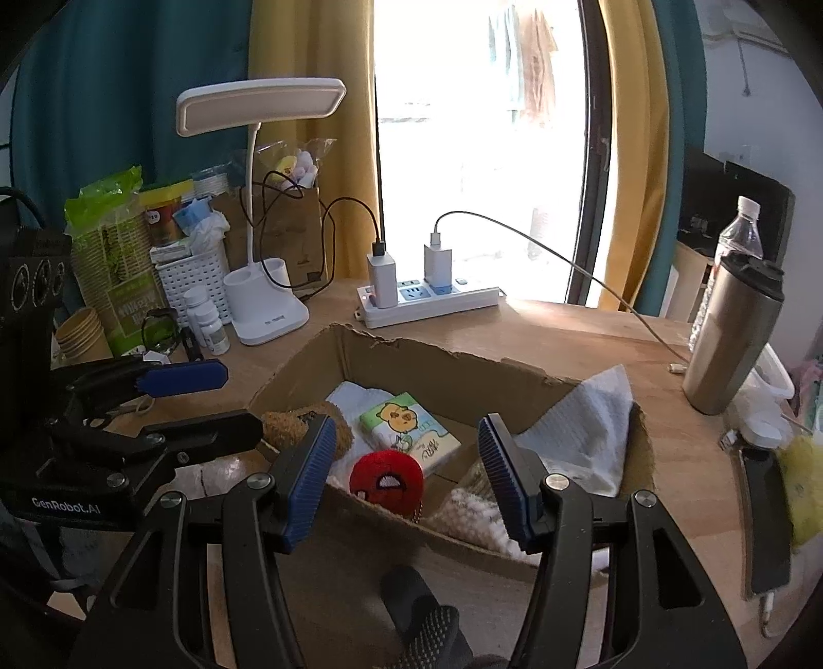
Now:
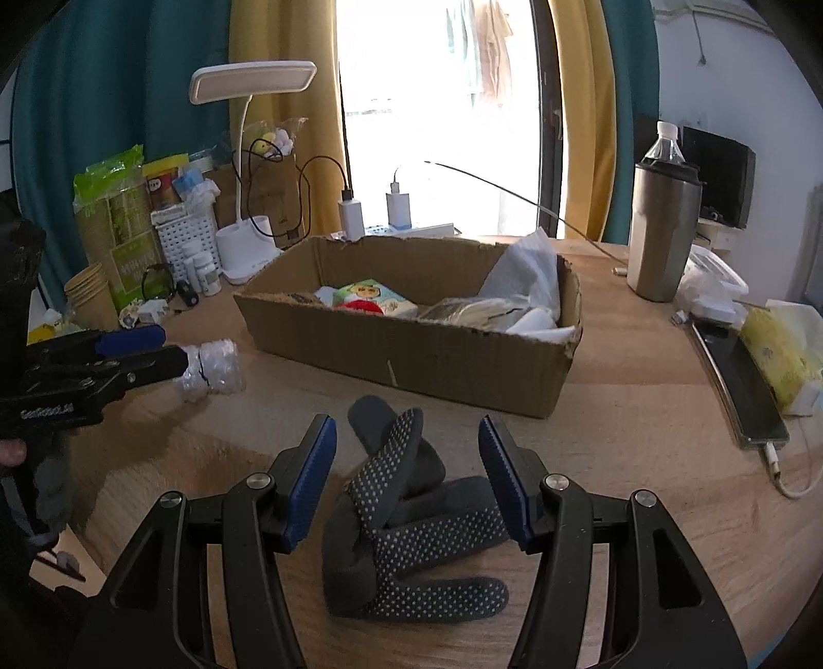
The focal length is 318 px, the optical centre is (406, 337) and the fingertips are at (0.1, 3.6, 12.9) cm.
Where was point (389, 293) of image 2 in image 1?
[427, 420]
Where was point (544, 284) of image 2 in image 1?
[612, 441]
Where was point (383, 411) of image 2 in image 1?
[415, 582]
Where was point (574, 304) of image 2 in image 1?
[647, 476]
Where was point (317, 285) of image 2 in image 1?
[340, 378]
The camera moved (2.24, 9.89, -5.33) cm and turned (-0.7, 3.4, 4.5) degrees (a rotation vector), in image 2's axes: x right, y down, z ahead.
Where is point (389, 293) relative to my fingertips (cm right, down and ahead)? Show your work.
Match in image 1: (427, 420)
Lens distortion: small
Without the rotation = (427, 420) rotated by (0.7, -3.4, -4.5) degrees = (414, 414)
Disparity in y = 414 - 293 = 121 px
Pixels from centre = 414 - 337 = 77 px
Depth = (focal length × move down - pixels from centre × move ahead) / disparity = (318 × 9.89 - 77 × (-5.33)) / 121 = (3145.02 - (-410.41)) / 121 = 3555.43 / 121 = 29.4 cm
Right of the camera = (x - centre x) × depth / focal length = (389 - 406) × 29.4 / 318 = -1.6 cm
Down from the camera = (y - centre y) × depth / focal length = (293 - 337) × 29.4 / 318 = -4.1 cm
From the fingertips = (right, down, depth) - fingertips = (-1.6, -4.1, 29.4) - (0.1, 3.6, 12.9) = (-1.7, -7.7, 16.5) cm
Between the fingers? no
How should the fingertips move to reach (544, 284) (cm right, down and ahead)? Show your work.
Match in image 1: (612, 441)
Lens distortion: too large to triangulate
Depth ≈ 23.3 cm
Right of the camera ≈ 11.0 cm
Down from the camera ≈ -4.1 cm
From the fingertips = (right, down, depth) - fingertips = (11.0, -4.1, 23.3) - (0.1, 3.6, 12.9) = (10.9, -7.7, 10.4) cm
Between the fingers? no
